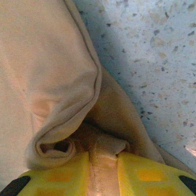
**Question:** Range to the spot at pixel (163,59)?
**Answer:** 7.5 cm.

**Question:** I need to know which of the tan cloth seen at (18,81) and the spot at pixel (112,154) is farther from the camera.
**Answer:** The tan cloth seen at (18,81).

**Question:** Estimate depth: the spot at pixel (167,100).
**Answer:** 8.1 cm.

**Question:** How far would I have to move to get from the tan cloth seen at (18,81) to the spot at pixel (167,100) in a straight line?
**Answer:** 9.7 cm.

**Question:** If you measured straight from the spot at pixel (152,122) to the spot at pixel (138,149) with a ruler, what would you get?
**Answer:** 1.7 cm.

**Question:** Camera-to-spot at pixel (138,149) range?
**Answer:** 8.6 cm.

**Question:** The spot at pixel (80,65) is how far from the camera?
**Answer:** 8.3 cm.

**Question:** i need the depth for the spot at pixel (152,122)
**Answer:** 8.9 cm.

